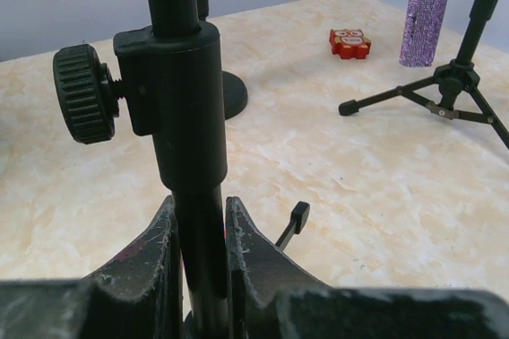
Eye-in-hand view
A gripper closing on the small red toy needs an opening of about 5.6 cm.
Comparing the tripod stand at (455, 76) and the small red toy, the more distant object is the small red toy.
Going straight from the tripod stand at (455, 76) to the small red toy at (349, 43) covers 19.7 cm.
